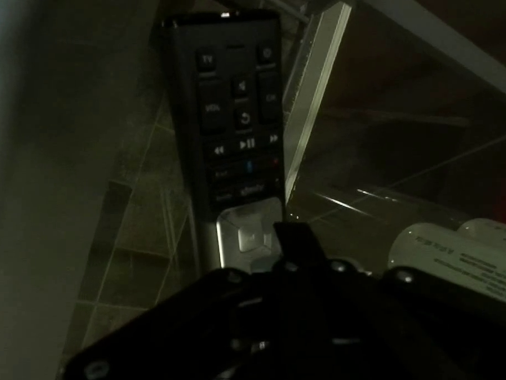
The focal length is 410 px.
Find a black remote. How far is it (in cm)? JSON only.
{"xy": [220, 48], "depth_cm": 15.5}
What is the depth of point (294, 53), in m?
0.21
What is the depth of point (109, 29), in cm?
16.5
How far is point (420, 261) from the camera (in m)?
0.25
